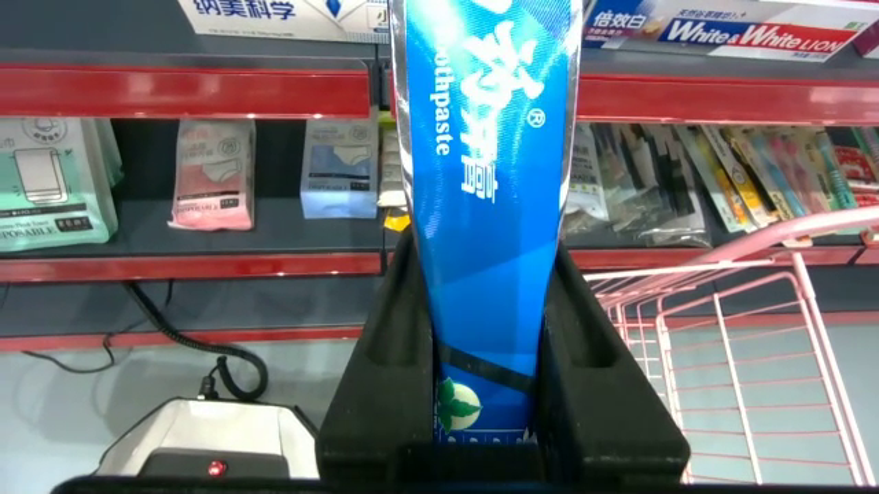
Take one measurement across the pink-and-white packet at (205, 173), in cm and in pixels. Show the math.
Actual span ≈ 11.7 cm
Edge pixels: (176, 173), (251, 175)
Span in the image = √((251 − 176)² + (175 − 173)²) = 75 px
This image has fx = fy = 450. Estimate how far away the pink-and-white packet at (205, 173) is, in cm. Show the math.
Distance from the camera = focal length × actual span ÷ span in the image = 450 × 11.7 ÷ 75 = 70.2 cm
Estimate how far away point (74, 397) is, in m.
1.063
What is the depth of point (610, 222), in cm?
70.6
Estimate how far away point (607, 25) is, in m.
0.338
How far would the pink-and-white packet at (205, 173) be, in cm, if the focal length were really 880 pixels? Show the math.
Distance from the camera = focal length × actual span ÷ span in the image = 880 × 11.7 ÷ 75 = 137.3 cm
